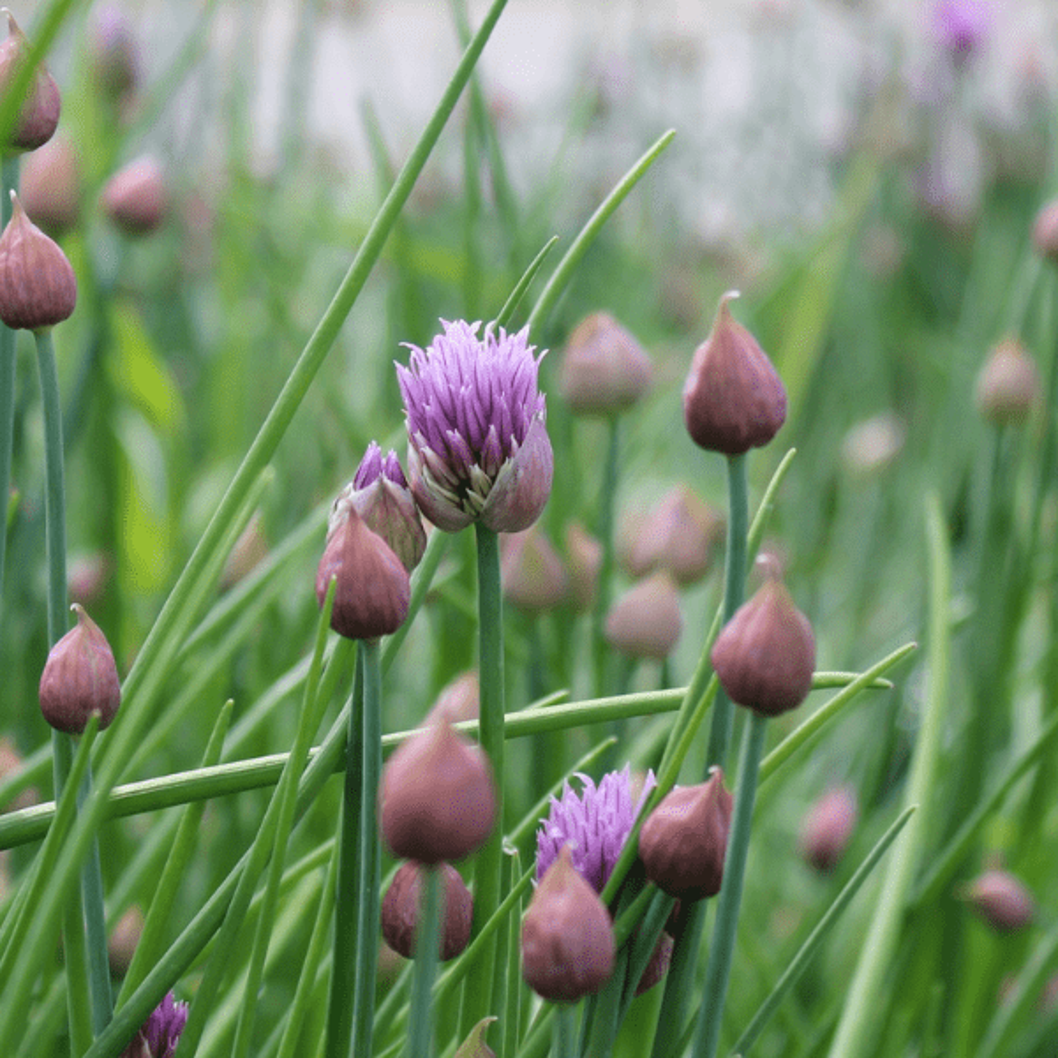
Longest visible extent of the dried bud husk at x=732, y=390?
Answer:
approximately 0.7 inches
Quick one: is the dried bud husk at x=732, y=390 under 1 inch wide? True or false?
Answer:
true
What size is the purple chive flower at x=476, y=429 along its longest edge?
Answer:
approximately 1.0 inches
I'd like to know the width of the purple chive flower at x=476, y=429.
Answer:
approximately 0.6 inches
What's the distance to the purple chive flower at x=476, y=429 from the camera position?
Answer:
approximately 9.3 inches
